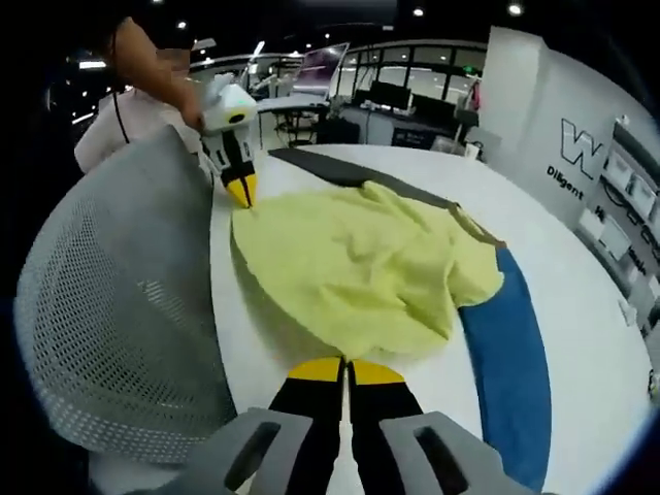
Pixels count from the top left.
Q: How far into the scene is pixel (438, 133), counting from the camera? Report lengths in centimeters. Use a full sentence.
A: Pixel (438, 133) lies at roughly 204.1 centimeters from the camera.
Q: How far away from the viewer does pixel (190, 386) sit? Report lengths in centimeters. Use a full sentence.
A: The depth of pixel (190, 386) is 10.1 centimeters.
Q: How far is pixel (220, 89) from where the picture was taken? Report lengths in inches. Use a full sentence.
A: The distance from the camera to pixel (220, 89) is 7.1 inches.
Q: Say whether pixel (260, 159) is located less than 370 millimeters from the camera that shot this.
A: no
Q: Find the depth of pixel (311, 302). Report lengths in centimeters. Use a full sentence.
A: The z-distance from the camera to pixel (311, 302) is 20.1 centimeters.
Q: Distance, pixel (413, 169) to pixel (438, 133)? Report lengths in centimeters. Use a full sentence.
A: The direct distance between pixel (413, 169) and pixel (438, 133) works out to 212.2 centimeters.
